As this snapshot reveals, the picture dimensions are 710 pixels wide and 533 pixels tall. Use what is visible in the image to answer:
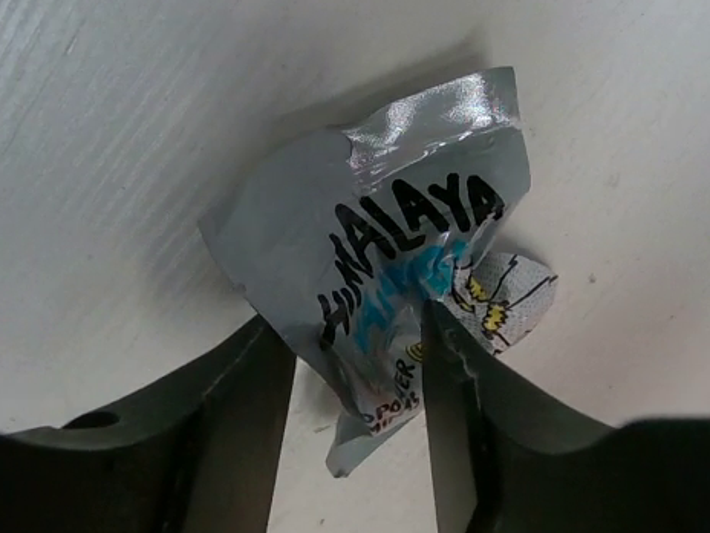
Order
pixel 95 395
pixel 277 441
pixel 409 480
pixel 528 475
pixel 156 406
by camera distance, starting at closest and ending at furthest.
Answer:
pixel 528 475 < pixel 156 406 < pixel 277 441 < pixel 95 395 < pixel 409 480

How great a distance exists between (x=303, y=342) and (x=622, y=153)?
10.5 cm

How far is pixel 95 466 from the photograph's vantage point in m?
0.051

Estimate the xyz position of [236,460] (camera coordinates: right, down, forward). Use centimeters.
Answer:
(-1.7, 2.8, 9.0)

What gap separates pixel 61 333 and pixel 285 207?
0.213 feet

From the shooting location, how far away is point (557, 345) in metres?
0.190

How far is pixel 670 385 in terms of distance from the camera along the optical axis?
21.2 cm

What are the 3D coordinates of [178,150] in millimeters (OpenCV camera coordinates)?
(-40, -26, 136)

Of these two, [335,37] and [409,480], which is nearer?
[335,37]

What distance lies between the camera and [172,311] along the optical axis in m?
0.152

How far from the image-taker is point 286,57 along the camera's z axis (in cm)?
13.3

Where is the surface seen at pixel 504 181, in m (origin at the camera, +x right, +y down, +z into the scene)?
(0.035, -0.020, 0.140)

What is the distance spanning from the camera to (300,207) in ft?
0.428

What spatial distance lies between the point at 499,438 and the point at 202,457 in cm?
3.5

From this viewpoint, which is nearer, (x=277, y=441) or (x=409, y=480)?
(x=277, y=441)

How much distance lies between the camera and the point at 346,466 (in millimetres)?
174

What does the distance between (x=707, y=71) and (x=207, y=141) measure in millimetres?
138

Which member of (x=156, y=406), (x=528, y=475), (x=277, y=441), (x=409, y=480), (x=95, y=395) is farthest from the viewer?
(x=409, y=480)

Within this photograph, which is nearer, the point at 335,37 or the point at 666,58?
the point at 335,37

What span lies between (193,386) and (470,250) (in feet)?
0.259

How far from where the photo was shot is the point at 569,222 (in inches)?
6.73

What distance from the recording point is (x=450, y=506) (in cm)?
8.7

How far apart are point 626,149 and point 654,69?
22mm
